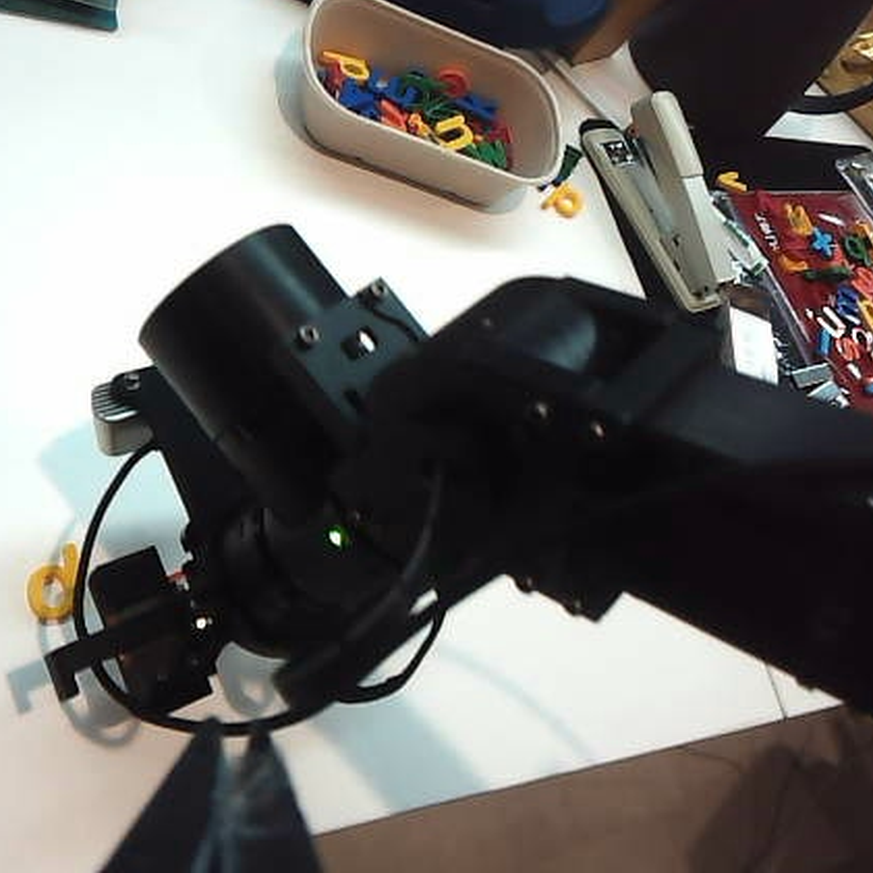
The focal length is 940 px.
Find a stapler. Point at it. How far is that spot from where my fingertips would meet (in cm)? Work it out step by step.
Where the fingertips would meet: at (232, 755), depth ≈ 9.5 cm
Stapler: at (650, 169), depth ≈ 71.1 cm
Forward = object depth - fingertip depth = 71.1 - 9.5 = 61.6 cm
Right of the fingertips ≈ 25.4 cm
Down from the fingertips ≈ -19.5 cm
Straight-line distance = √(forward² + right² + down²) = √(61.6² + 25.4² + (-19.5)²) = 69.4 cm
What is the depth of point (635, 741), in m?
0.508
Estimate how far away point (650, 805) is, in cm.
133.2
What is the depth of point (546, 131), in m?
0.651
